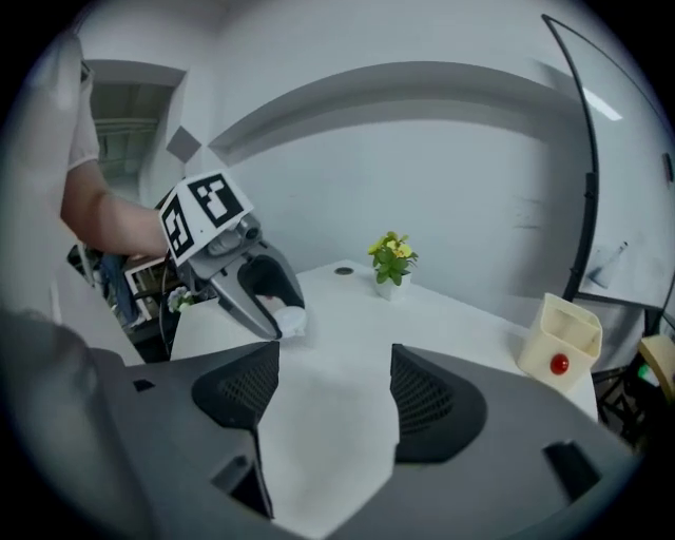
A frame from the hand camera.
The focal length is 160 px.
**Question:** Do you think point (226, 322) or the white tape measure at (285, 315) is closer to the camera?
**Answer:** the white tape measure at (285, 315)

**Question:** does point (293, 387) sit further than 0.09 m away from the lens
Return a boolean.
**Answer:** true

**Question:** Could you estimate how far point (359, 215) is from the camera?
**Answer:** 0.679 m

